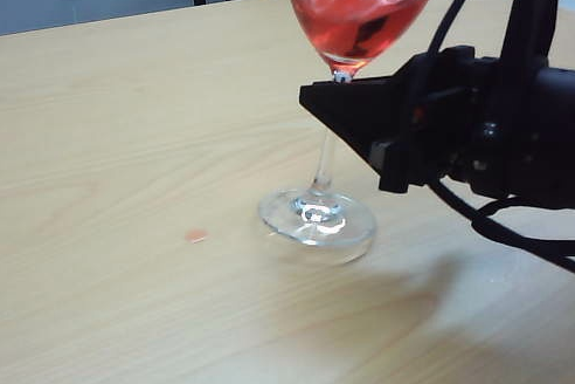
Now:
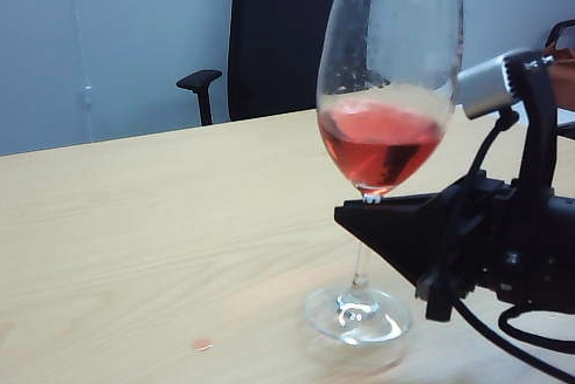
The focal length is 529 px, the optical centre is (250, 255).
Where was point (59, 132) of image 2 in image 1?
[41, 24]
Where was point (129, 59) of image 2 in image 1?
out of view
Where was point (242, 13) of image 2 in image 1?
out of view
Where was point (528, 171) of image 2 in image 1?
moved
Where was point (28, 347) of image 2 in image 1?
[7, 238]
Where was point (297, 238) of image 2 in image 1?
[299, 125]
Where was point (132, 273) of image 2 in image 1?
[119, 162]
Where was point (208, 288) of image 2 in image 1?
[202, 178]
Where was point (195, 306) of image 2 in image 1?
[188, 196]
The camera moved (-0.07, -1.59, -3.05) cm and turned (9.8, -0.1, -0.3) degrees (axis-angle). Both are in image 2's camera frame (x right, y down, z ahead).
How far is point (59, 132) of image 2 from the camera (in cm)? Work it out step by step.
Match in image 1: (41, 24)
Lens distortion: small
With the camera's turn undone = (41, 24) rotated by (-9.8, 0.1, 0.3) degrees = (55, 124)
Parallax in y = 124 - 132 = -8 px, too small to triangulate
Estimated depth ~ 180.9 cm
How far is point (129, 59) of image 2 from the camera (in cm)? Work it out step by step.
Match in image 1: out of view, so can't triangulate
Estimated depth ~ 181.4 cm
